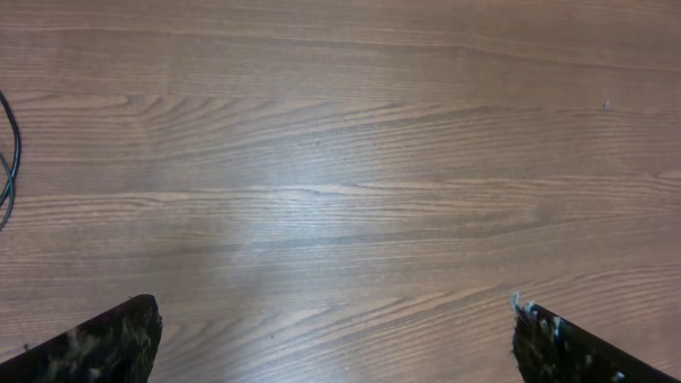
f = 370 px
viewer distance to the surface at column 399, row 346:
50 centimetres
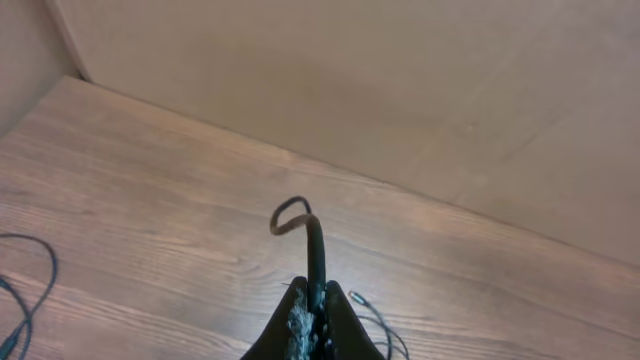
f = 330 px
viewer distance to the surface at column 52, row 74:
65 centimetres
